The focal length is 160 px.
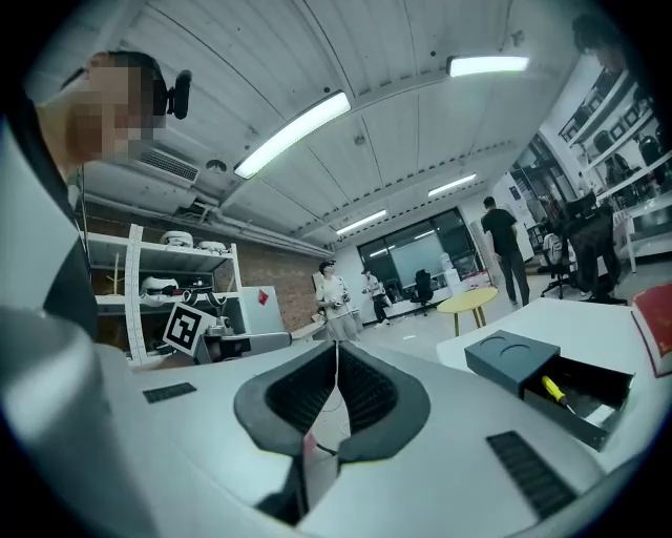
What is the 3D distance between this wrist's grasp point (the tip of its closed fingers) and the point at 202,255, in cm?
175.7

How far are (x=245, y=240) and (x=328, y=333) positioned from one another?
227.3 centimetres

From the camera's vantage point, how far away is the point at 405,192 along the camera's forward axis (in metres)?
3.421

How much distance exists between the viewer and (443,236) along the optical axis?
4204 millimetres

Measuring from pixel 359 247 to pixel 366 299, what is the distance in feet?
5.516

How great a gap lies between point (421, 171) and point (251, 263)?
3661 millimetres

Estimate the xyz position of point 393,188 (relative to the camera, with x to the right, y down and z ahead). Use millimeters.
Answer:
(1111, -1489, 2893)

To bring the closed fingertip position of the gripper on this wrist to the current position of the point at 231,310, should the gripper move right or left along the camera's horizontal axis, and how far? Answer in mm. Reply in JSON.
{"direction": "left", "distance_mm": 1171}

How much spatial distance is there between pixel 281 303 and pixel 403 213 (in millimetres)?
4225

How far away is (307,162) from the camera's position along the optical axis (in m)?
1.904

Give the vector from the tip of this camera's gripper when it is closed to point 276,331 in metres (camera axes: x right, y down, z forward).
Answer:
(-0.747, 0.795, 1.712)

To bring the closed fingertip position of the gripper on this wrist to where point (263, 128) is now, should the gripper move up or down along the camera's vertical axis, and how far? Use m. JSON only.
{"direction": "up", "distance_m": 1.431}

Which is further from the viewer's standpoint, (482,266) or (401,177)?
(482,266)

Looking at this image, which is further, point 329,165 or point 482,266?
point 482,266

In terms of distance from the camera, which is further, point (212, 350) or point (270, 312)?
point (270, 312)

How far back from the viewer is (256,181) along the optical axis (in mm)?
1798

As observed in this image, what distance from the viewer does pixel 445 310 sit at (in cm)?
124.1

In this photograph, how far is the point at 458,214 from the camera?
159.21 inches

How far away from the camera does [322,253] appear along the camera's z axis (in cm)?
456.4

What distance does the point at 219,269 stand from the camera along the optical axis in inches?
77.70

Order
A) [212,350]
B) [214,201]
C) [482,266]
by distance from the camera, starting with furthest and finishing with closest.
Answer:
[482,266] > [214,201] > [212,350]

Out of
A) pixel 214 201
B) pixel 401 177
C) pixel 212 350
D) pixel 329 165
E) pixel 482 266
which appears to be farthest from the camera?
pixel 482 266

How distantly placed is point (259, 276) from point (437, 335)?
324.6 cm

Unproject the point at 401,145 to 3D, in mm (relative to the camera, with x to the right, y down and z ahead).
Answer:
(959, -1760, 1956)

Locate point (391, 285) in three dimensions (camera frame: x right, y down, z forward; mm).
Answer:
(1627, 659, 4632)

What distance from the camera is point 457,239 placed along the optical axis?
13.290ft

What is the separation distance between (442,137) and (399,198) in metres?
1.831
